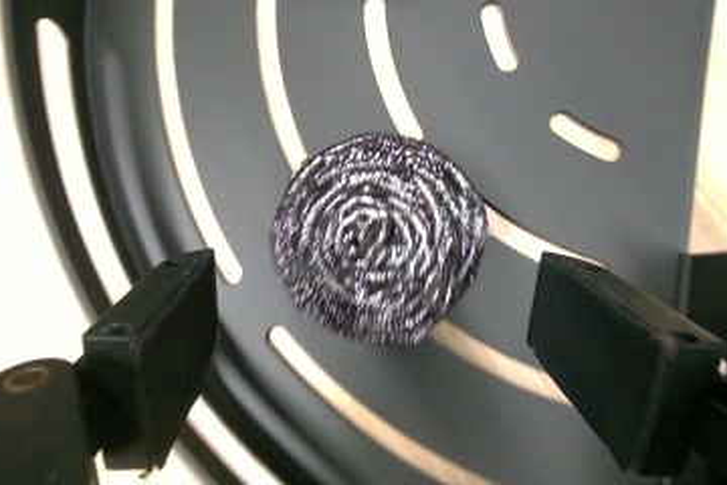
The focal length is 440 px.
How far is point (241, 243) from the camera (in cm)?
16.0
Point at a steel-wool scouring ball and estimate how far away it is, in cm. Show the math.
Location: (378, 237)
Edges: (287, 186), (467, 286)
Size in pixels = √((467 − 287)² + (286 − 186)²) = 206 px
Physical size ≈ 5.9 cm
Depth = focal length × physical size / size in pixels = 440 × 5.9 / 206 = 12.6 cm
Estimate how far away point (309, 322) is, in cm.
15.6
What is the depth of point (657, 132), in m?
0.145
